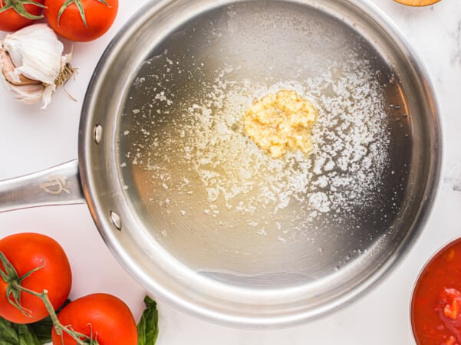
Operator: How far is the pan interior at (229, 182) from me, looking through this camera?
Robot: ~704 mm
